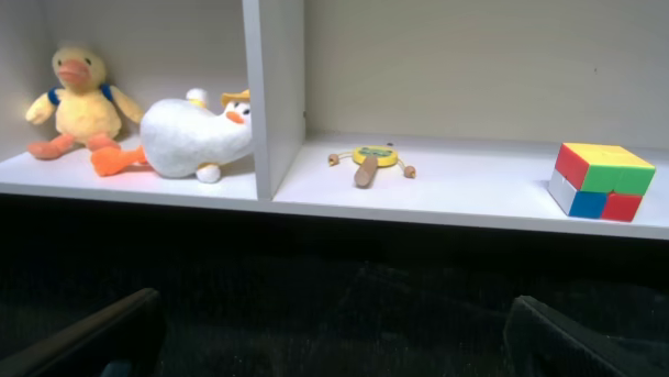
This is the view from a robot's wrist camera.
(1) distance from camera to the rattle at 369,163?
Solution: roughly 37.8 cm
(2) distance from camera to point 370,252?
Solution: roughly 40.2 cm
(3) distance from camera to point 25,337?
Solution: roughly 29.4 cm
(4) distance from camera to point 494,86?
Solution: roughly 43.7 cm
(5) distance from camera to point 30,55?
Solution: roughly 41.6 cm
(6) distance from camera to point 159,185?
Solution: roughly 34.5 cm
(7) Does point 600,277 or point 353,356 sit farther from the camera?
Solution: point 600,277
